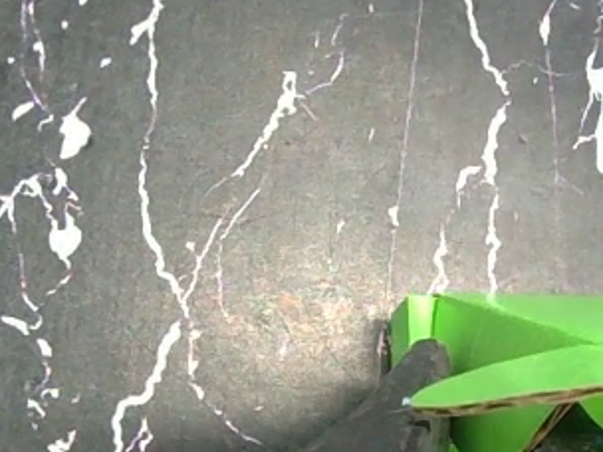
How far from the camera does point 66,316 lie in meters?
0.187

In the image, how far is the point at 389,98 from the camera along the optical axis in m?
0.203

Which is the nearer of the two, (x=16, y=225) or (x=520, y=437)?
(x=520, y=437)

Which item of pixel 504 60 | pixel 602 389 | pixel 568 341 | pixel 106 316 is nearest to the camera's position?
pixel 602 389

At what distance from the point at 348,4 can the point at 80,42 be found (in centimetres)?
5.9

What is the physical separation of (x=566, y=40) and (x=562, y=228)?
0.049 m

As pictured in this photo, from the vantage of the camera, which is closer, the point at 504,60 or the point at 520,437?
the point at 520,437

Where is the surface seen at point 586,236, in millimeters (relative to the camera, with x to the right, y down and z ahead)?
(69, 2, 200)

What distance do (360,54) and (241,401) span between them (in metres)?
0.083

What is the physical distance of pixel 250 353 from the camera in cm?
18.8

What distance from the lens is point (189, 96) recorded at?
0.199 metres

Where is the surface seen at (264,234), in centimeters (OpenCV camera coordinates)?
(-0.7, 0.2, 19.4)

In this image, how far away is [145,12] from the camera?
0.663 feet

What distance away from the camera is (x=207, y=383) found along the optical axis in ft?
0.610

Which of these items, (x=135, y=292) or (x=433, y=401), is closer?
(x=433, y=401)

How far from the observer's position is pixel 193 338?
188 mm

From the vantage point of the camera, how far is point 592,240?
0.200 metres

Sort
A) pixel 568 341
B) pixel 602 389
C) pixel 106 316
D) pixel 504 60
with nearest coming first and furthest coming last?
pixel 602 389, pixel 568 341, pixel 106 316, pixel 504 60

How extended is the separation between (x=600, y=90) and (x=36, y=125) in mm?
129

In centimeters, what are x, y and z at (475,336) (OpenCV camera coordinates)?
(3.0, 1.9, 14.5)

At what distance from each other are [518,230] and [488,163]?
0.018 m

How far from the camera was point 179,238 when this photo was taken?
0.192 meters

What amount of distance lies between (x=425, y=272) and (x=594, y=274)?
0.042 meters
